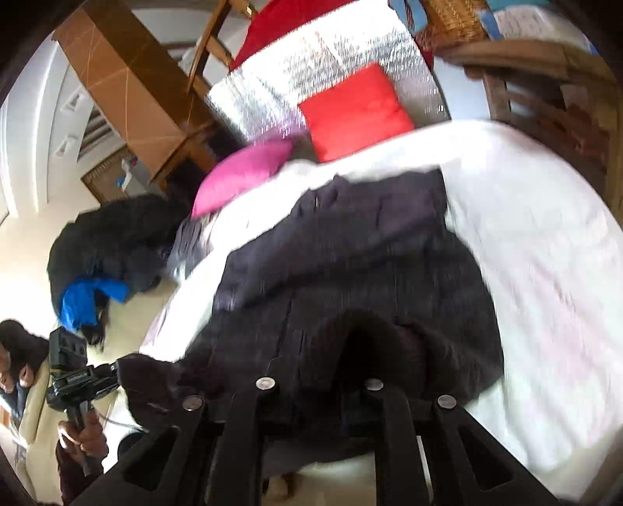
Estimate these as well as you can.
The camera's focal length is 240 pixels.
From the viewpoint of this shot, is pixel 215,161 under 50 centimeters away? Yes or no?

no

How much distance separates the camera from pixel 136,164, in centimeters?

306.4 centimeters

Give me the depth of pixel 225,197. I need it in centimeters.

82.1 centimeters

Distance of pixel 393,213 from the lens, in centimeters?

35.4 centimeters

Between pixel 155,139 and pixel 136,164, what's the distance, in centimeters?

342.1 centimeters

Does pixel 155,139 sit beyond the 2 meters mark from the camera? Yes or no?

no

